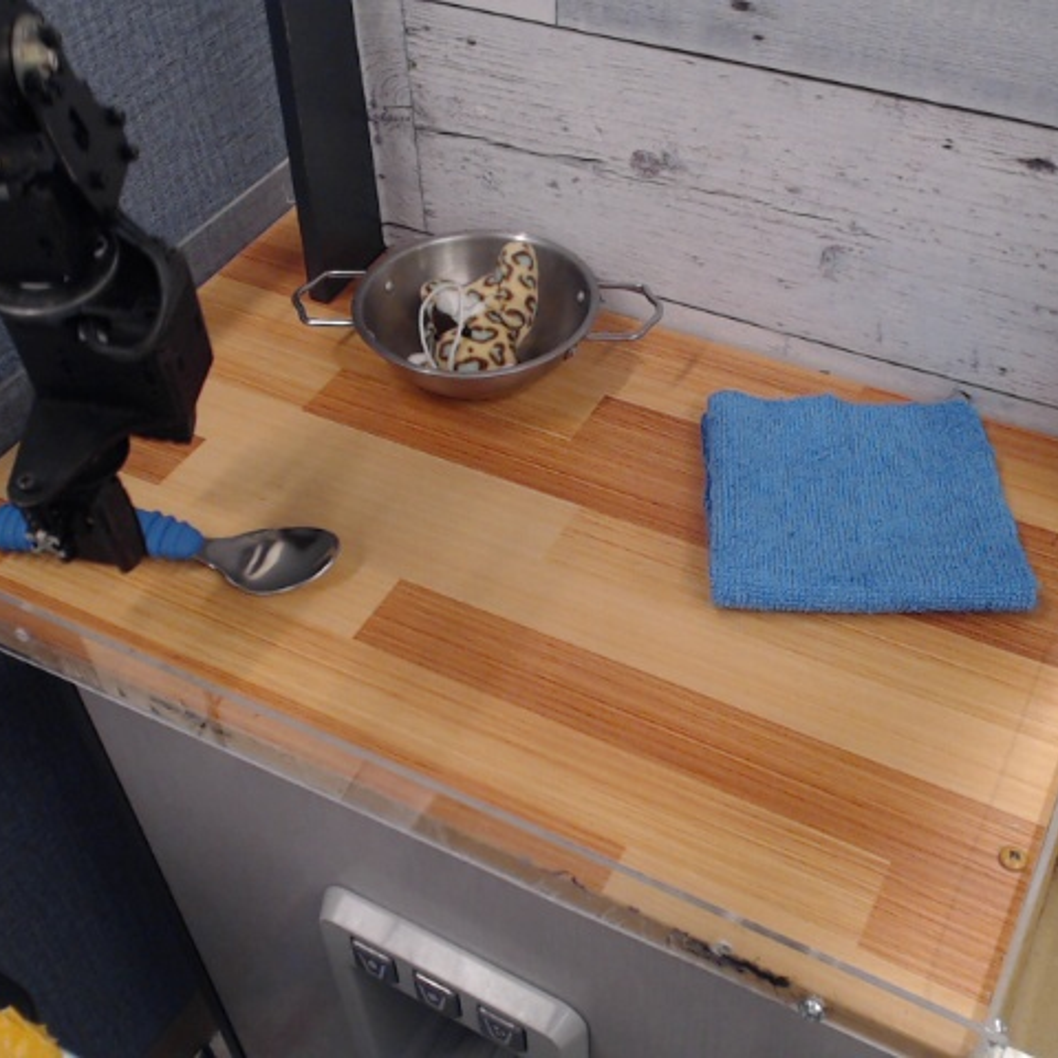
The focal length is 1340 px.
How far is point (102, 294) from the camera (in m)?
0.364
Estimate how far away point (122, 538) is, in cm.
41.7
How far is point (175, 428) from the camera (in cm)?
46.9
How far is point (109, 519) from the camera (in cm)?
40.5
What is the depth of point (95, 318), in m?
0.364
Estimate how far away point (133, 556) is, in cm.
43.1
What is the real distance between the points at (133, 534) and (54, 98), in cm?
15.3
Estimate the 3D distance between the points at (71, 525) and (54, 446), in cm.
2.6
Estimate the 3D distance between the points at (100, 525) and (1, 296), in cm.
7.7
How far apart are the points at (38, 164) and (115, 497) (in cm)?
10.6
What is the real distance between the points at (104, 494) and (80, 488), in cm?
0.7
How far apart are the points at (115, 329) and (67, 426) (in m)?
0.043
